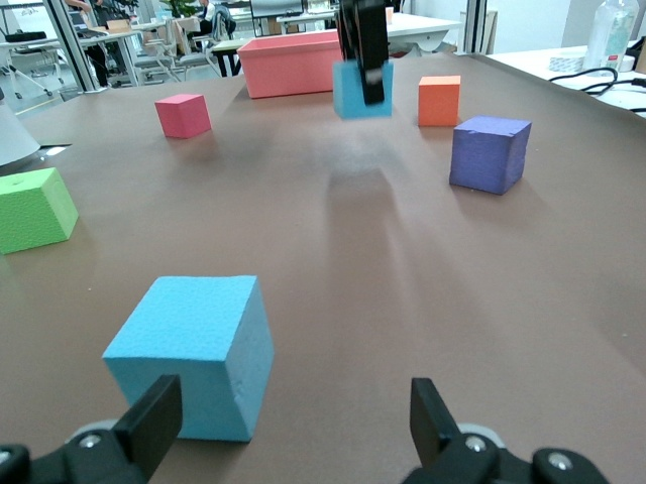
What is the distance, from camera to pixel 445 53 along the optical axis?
1208mm

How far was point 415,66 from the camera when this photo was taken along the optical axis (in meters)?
1.071

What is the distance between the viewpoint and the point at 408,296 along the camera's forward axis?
0.935 ft

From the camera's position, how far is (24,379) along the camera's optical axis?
0.249 meters

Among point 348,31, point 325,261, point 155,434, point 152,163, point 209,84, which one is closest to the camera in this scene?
point 155,434

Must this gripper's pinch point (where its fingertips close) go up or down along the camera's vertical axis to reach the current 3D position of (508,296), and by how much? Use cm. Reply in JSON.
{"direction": "up", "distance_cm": 2.2}

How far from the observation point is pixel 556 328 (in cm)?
24.8

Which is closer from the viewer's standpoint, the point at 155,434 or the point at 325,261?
the point at 155,434

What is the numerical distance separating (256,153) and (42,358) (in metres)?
0.386

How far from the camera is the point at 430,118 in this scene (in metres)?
0.605

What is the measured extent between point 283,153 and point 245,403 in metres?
0.423

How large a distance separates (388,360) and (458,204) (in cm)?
21.5

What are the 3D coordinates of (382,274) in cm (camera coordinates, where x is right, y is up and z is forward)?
(4.5, -2.5, 30.9)

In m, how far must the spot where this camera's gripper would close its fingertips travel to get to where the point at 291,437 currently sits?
0.056

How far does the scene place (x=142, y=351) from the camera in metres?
0.176

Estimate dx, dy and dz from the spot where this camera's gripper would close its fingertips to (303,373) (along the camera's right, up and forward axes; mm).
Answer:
(-3, -19, 71)

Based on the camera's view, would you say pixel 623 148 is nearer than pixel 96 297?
No

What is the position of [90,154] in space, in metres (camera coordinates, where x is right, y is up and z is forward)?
(-0.388, 0.147, 0.639)

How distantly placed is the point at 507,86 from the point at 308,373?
788mm

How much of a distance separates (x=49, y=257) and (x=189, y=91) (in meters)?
0.777

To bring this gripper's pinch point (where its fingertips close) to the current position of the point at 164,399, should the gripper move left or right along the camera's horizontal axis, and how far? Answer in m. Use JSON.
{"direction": "left", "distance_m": 0.045}

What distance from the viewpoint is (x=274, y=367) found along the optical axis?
241mm

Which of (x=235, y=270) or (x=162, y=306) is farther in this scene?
(x=235, y=270)

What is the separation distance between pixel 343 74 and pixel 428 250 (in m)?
0.230

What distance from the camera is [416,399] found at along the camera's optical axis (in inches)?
5.43

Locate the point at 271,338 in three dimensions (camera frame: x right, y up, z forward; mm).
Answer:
(-33, -58, 239)

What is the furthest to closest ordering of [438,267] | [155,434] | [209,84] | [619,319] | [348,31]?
[209,84] → [348,31] → [438,267] → [619,319] → [155,434]
